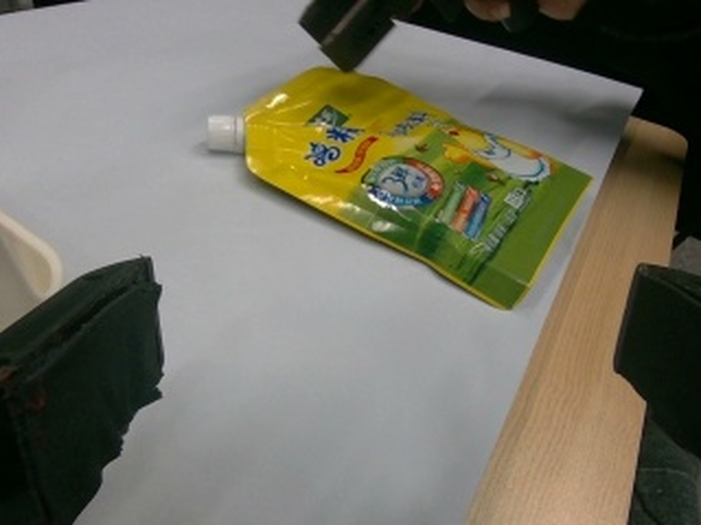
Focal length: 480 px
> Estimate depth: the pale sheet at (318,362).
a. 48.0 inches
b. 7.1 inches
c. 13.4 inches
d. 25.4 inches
b
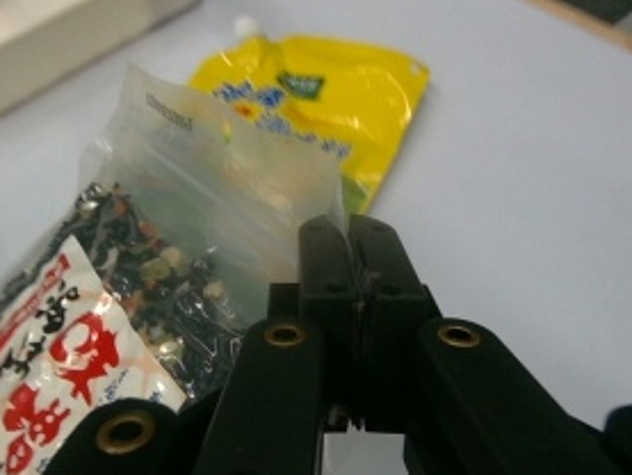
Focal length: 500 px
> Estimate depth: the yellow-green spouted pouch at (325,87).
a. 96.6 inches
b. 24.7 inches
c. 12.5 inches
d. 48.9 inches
c
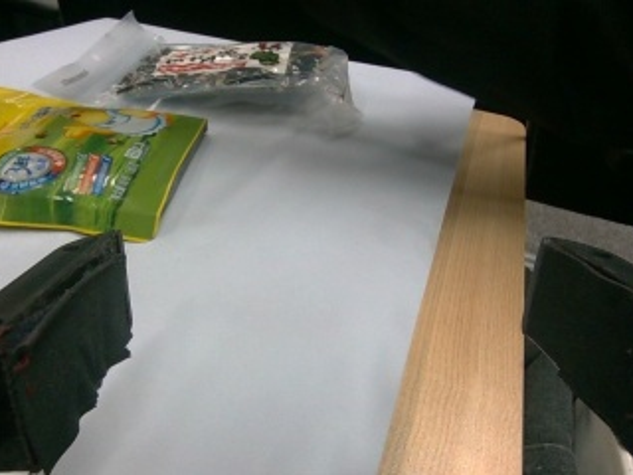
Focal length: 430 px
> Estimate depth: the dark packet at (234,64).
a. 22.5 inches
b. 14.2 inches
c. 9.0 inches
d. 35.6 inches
b
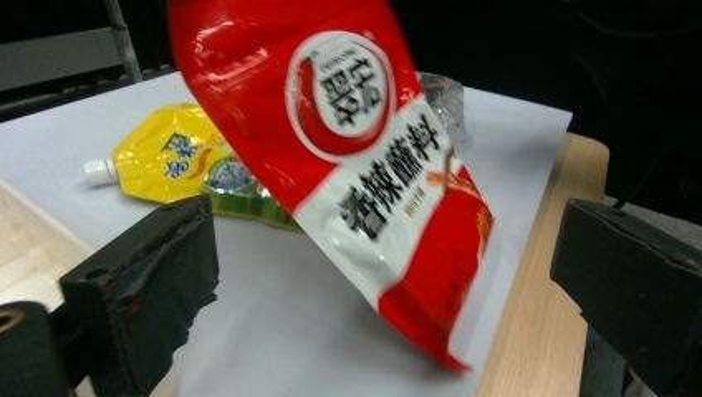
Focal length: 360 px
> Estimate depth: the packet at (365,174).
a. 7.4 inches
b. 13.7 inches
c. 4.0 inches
a
